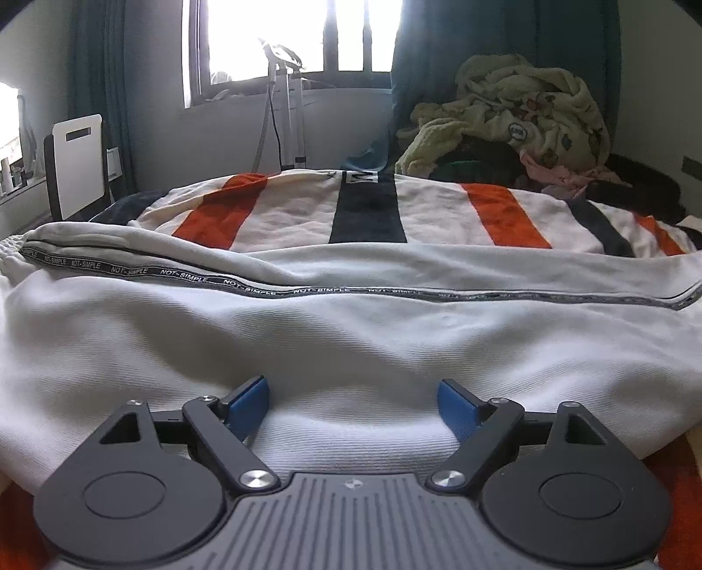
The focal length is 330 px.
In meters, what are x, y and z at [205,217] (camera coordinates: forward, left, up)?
(0.394, 0.199, 0.117)

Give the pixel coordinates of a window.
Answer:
[297, 39]

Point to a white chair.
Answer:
(81, 162)

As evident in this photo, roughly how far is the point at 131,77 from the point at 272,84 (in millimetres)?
911

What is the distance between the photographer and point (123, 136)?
1.238m

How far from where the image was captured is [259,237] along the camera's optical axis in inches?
14.56

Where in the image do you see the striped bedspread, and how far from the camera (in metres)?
[368,209], 0.451 metres

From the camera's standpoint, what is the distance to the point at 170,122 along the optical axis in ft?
4.345

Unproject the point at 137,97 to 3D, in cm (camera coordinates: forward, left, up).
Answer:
(119.6, 117.2, 111.9)

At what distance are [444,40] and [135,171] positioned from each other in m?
1.736

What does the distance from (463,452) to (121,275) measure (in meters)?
0.273

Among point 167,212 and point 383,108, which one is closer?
point 167,212

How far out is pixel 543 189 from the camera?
3.408ft

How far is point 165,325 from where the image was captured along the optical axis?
16.3 centimetres

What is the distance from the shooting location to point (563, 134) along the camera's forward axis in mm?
983

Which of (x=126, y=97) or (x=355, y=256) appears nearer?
(x=355, y=256)

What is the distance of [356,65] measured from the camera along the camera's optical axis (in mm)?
1371

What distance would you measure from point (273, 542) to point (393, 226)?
0.397 metres

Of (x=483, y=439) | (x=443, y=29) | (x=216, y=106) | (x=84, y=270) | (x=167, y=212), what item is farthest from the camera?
(x=216, y=106)

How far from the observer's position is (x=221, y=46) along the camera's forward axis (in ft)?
4.072
